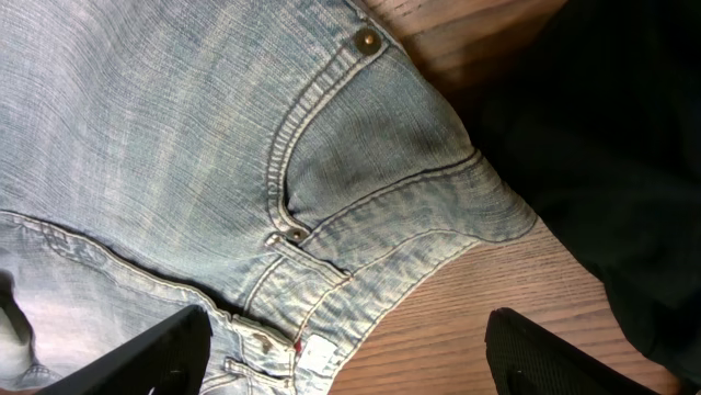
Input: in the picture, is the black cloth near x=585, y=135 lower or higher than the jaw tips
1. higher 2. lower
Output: 1
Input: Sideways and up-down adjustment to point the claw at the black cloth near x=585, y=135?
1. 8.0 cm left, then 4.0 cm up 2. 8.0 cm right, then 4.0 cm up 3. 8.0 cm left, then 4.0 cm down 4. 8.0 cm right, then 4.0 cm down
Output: 2
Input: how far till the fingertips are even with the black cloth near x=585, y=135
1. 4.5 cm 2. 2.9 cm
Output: 1
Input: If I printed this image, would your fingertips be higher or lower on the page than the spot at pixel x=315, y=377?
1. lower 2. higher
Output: 2
